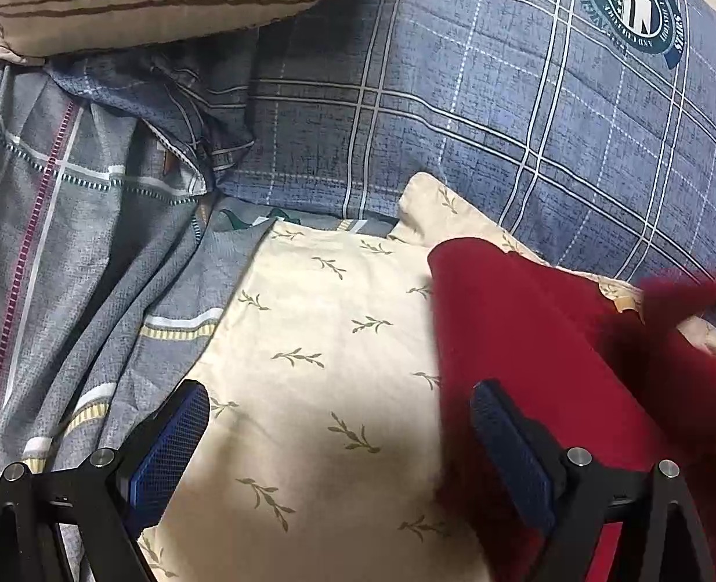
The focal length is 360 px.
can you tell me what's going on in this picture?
a two-fingered gripper is open over a pile of fabrics, with a cream leaf-print one in the middle, a red cloth on the right, and blue and grey patterned ones around them.

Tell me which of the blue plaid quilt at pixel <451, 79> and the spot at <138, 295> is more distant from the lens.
the blue plaid quilt at pixel <451, 79>

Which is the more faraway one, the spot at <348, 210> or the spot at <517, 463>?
the spot at <348, 210>

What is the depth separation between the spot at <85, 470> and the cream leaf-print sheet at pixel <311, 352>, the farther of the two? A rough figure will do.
0.13 meters

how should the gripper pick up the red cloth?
pinch a raised fold gently

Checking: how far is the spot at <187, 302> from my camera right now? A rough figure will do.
0.21 meters

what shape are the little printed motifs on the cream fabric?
they're shaped like small sprigs with narrow, pointed leaves.

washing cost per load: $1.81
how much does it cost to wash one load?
$1.81

